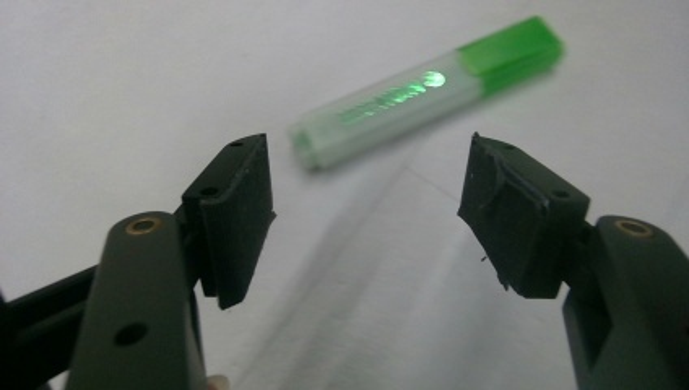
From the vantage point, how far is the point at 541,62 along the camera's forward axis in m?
0.15

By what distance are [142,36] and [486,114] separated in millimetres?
186

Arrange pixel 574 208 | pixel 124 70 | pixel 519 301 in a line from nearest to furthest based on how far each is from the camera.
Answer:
pixel 574 208 < pixel 519 301 < pixel 124 70

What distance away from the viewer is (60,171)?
171mm

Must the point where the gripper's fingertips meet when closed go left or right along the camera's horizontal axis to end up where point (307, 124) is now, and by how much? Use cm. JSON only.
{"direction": "left", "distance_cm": 2.0}

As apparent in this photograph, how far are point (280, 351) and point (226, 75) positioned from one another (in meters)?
0.13

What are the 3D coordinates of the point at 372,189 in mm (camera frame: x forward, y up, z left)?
(149, 3, -12)

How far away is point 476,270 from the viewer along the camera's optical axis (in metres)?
0.13

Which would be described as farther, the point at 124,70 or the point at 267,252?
the point at 124,70

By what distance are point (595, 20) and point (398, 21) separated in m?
0.09

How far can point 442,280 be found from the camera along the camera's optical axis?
13.4 centimetres

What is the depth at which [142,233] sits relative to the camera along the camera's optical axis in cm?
7.3

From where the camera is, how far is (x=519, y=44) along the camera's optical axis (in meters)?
0.15

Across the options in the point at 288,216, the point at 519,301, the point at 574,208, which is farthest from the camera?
the point at 288,216

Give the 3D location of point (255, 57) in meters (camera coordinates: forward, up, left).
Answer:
(0.179, 0.070, 0.045)

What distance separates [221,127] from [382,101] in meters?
0.08

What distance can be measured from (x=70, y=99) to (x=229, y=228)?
0.17m

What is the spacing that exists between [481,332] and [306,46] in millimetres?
151

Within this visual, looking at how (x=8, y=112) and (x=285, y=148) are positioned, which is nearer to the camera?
(x=285, y=148)

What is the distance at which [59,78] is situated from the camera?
7.50 inches

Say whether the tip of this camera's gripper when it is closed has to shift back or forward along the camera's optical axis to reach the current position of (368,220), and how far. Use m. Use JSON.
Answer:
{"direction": "forward", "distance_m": 0.037}

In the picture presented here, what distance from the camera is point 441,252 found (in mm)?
137

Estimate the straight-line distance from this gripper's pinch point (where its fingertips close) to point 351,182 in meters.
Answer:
0.04

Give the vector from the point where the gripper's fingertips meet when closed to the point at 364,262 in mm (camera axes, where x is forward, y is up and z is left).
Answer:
(32, -31, -3)

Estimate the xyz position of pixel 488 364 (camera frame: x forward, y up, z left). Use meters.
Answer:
(0.123, -0.059, -0.050)

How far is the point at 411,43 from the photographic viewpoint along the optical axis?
17.0cm

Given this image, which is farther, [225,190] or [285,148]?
[285,148]
